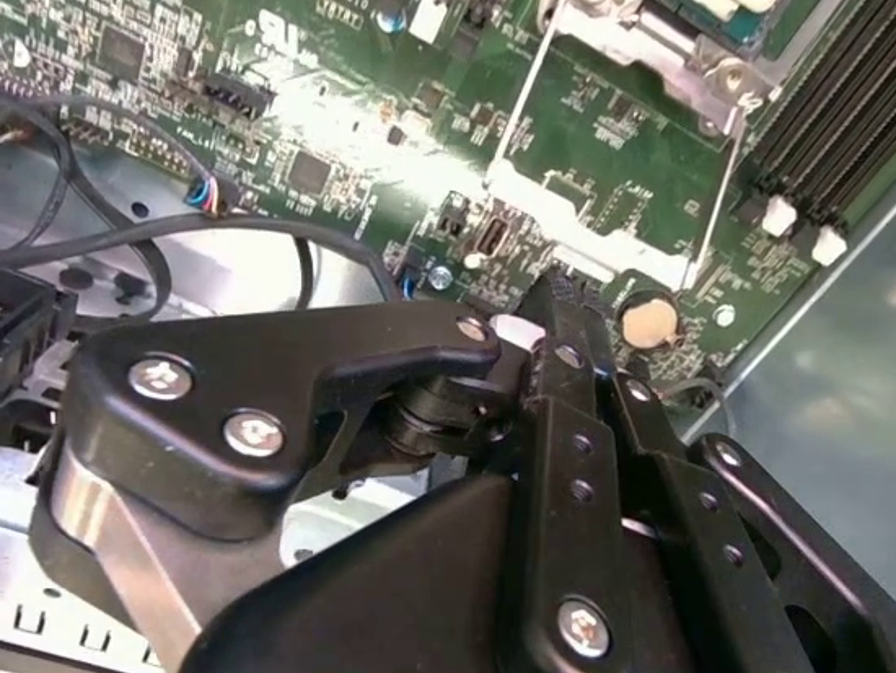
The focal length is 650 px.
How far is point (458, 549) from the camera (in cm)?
7.2
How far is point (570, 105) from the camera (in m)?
0.189
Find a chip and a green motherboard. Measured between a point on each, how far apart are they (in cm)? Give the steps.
Chip: pixel (121, 52), depth ~ 18.0 cm
Green motherboard: pixel (375, 137), depth ~ 19.5 cm
Gap in the image plane ~ 7.2 cm
Depth gap = 19.5 - 18.0 = 1.5 cm
Distance = sqrt(gap in the image plane**2 + depth gap**2) = sqrt(7.2**2 + 1.5**2) = 7.4 cm
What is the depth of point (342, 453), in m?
0.098
